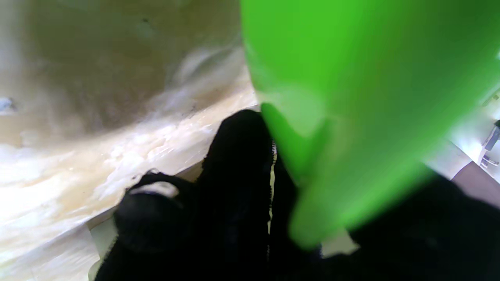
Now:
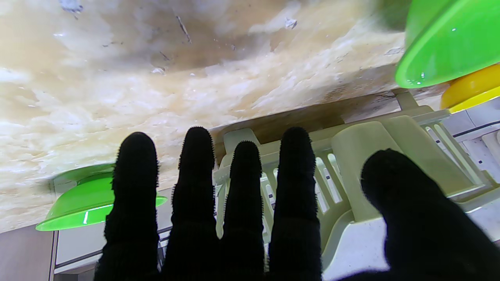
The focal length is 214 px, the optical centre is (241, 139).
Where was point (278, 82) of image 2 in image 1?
[108, 166]
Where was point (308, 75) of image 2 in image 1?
[153, 143]
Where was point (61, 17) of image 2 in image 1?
out of view
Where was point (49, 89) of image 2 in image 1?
out of view
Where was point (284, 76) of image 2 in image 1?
[108, 158]
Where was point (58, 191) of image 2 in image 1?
out of view
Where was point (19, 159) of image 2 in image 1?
out of view
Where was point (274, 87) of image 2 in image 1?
[106, 173]
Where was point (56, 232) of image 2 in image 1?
out of view
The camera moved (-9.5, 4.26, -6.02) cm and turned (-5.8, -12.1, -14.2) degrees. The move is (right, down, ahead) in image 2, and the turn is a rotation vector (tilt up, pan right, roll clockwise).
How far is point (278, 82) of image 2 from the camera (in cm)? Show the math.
Same point in image 1: (108, 166)
Lens distortion: small
With the camera's turn undone = (108, 166) rotated by (5.8, 12.1, 14.2) degrees = (164, 118)
Parallax in x = 164 − 278 = -114 px
Pixels from centre = 164 − 241 = -77 px
Depth = (focal length × move right − pixels from centre × move ahead) / parallax = (214 × (-9.5) − (-77) × (-6.02)) / (-114) = (-2033 − 463.54) / (-114) = -2496.54 / (-114) = 21.9 cm
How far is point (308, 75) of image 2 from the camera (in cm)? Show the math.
Same point in image 1: (153, 143)
Lens distortion: small
With the camera's turn undone = (153, 143) rotated by (5.8, 12.1, 14.2) degrees = (206, 107)
Parallax in x = 206 − 308 = -102 px
Pixels from centre = 206 − 241 = -35 px
Depth = (focal length × move right − pixels from centre × move ahead) / parallax = (214 × (-9.5) − (-35) × (-6.02)) / (-102) = (-2033 − 210.7) / (-102) = -2243.7 / (-102) = 22.0 cm
